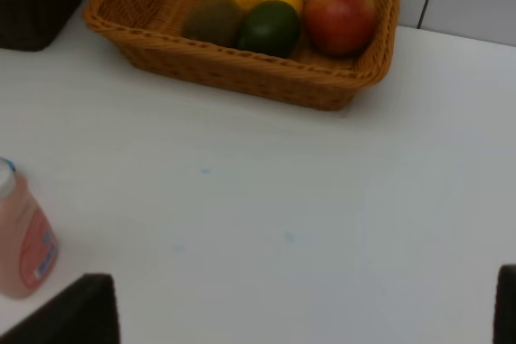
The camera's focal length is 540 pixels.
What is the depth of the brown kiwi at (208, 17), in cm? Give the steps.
True size ~ 5.1 cm
Edge pixels: (190, 12), (238, 26)
Size in the image = sqrt((238 - 190)**2 + (26 - 12)**2) = 50 px
Depth = focal length * true size / size in the image = 540 * 5.1 / 50 = 55.1 cm
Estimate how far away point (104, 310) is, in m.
0.109
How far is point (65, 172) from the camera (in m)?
0.476
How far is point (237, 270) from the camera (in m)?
0.427
